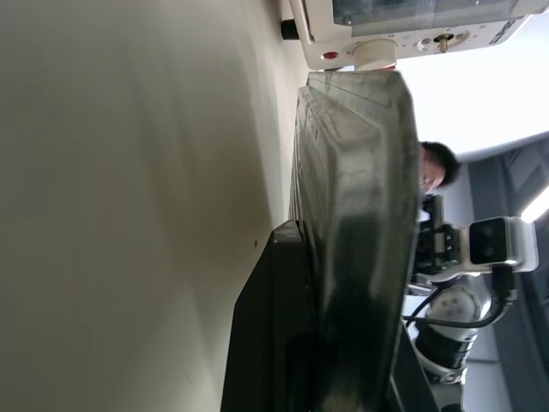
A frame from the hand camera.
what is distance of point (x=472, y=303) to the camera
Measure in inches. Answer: 14.5 inches
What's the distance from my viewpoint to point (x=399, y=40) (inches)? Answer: 10.5 inches
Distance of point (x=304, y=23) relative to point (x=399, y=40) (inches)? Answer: 3.4 inches
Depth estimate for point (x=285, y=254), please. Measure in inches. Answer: 2.8 inches
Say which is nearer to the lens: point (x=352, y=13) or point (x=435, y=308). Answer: point (x=352, y=13)
